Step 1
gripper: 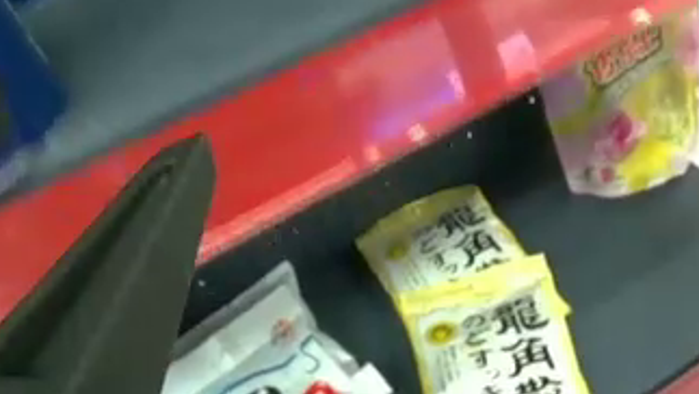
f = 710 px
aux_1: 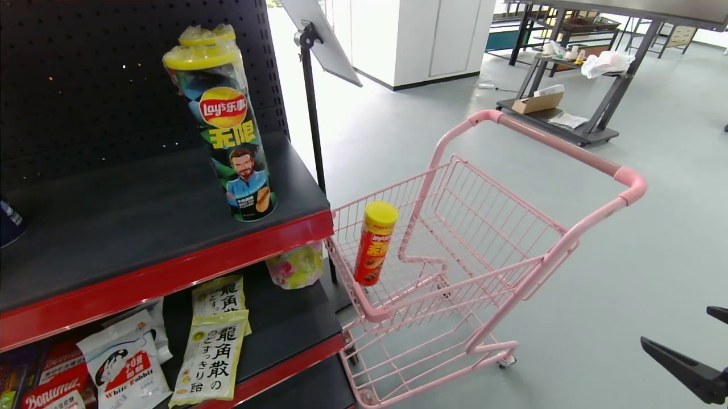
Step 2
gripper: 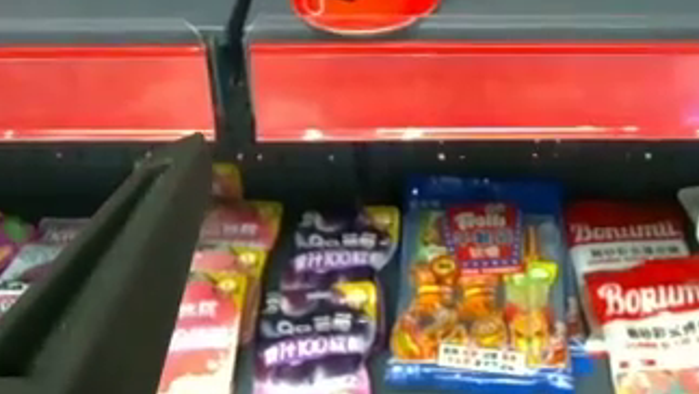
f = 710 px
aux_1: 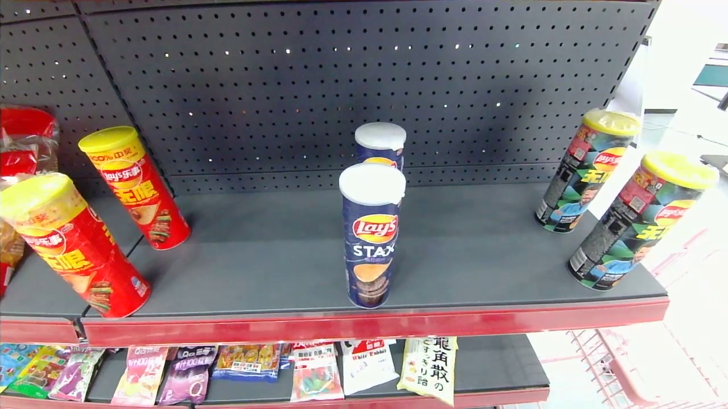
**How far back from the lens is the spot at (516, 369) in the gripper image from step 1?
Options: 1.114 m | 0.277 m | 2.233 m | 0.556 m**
0.556 m

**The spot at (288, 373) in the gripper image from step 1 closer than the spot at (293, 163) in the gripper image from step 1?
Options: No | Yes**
No

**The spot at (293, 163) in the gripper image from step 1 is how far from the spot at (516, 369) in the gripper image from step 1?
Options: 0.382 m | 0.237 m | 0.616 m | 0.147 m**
0.382 m

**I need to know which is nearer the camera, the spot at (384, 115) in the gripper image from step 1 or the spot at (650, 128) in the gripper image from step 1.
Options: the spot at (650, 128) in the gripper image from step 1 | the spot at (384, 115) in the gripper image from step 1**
the spot at (384, 115) in the gripper image from step 1

